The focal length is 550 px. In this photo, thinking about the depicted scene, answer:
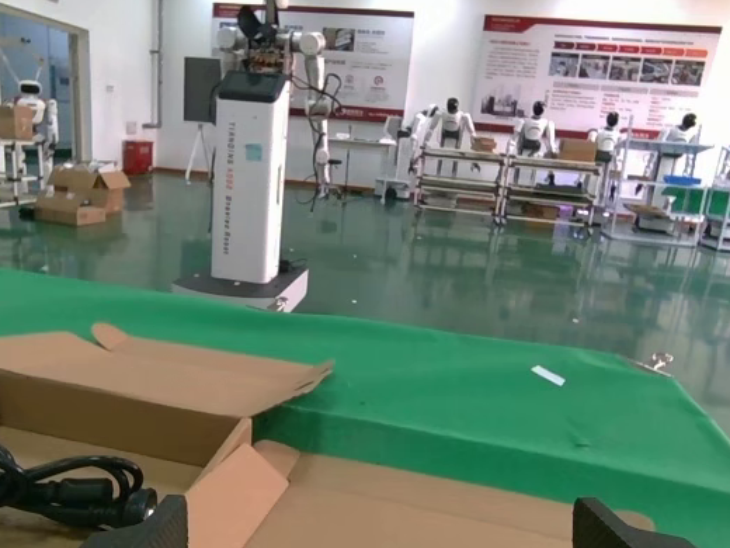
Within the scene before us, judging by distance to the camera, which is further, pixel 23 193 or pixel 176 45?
pixel 176 45

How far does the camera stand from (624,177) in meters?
6.006

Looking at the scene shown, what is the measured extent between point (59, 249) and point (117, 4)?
12.606 ft

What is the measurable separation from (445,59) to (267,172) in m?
4.584

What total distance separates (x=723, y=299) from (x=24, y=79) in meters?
6.557

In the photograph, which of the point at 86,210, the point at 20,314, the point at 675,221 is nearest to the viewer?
the point at 20,314

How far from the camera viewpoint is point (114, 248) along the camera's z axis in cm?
400.9

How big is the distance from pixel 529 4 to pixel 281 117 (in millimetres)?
4819

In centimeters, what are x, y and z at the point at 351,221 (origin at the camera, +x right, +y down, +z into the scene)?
(-13.8, -52.2, 549.5)

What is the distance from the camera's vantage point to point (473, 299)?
3.604m

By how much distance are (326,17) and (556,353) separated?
644.2 centimetres

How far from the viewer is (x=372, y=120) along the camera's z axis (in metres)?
6.616

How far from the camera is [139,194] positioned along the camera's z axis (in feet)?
19.386

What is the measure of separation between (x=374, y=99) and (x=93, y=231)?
358.7cm

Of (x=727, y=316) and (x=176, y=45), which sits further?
(x=176, y=45)

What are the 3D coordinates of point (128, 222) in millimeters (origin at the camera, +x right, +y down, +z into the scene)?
(-2103, -456, 4788)

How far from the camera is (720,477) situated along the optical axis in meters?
0.502

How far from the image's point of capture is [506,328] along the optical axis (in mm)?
3189

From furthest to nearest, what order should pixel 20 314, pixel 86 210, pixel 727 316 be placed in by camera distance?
pixel 86 210
pixel 727 316
pixel 20 314

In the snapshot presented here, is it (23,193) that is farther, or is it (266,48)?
(23,193)

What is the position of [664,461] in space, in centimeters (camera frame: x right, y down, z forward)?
(27.8, 17.4, 51.8)

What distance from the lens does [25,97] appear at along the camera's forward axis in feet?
15.953

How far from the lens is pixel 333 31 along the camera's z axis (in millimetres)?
6388
